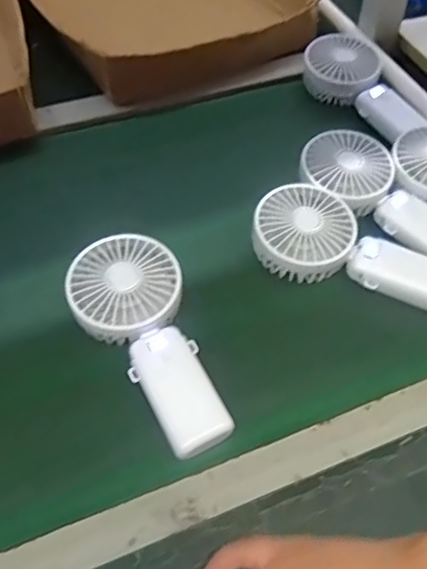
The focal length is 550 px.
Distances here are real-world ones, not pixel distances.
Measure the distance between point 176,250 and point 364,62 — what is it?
30.4 cm

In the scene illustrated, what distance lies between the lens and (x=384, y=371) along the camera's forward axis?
18.19 inches

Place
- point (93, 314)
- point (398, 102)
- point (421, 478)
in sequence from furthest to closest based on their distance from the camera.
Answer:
1. point (398, 102)
2. point (93, 314)
3. point (421, 478)

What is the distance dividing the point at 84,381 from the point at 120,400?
0.032 m

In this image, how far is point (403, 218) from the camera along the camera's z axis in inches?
19.26

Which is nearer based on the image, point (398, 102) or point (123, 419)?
point (123, 419)

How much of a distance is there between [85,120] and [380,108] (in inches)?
12.61

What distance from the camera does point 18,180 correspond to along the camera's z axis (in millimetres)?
591

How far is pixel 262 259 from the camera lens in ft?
1.573

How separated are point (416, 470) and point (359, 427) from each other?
4.8cm

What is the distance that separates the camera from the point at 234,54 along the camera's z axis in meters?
0.617

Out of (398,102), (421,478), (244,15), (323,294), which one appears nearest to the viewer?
(421,478)

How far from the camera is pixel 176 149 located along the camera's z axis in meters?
0.640

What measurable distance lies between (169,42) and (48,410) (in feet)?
1.562

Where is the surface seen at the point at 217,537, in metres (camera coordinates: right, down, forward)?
(0.003, 0.159, 0.352)

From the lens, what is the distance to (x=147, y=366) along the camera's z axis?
40.9 cm

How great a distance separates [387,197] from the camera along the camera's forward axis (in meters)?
0.512

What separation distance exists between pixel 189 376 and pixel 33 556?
5.84 inches

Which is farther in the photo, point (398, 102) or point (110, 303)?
point (398, 102)

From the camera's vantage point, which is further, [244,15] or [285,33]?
[244,15]

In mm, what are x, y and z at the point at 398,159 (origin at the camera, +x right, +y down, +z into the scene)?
(177, -119, 515)

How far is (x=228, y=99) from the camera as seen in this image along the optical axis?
2.099 ft

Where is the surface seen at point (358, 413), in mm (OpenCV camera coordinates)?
(107, 95, 404)
